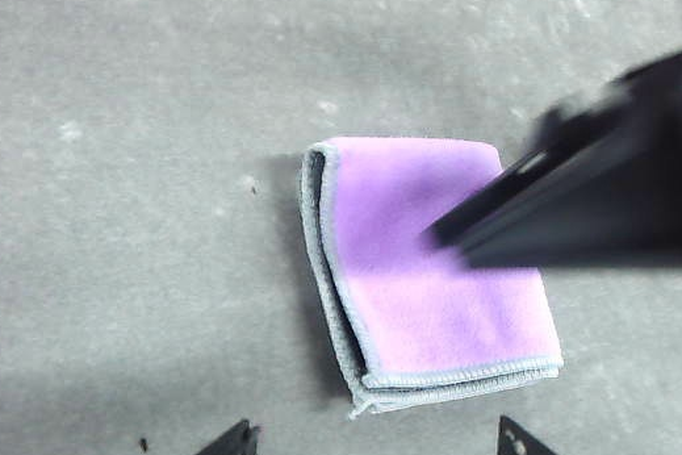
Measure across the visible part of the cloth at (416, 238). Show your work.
Actual size: about 13.0 cm
Endpoints: (389, 138), (461, 398)
Size in pixels = sqrt((461 - 389)^2 + (398 - 138)^2) = 270 px
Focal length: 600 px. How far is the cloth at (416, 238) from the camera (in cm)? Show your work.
Depth = focal length * actual size / size in pixels = 600 * 13.0 / 270 = 28.9 cm
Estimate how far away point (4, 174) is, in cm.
24.6
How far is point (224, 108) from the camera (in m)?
0.30
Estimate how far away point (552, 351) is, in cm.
31.1
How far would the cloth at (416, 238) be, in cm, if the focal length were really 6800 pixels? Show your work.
Depth = focal length * actual size / size in pixels = 6800 * 13.0 / 270 = 327.4 cm
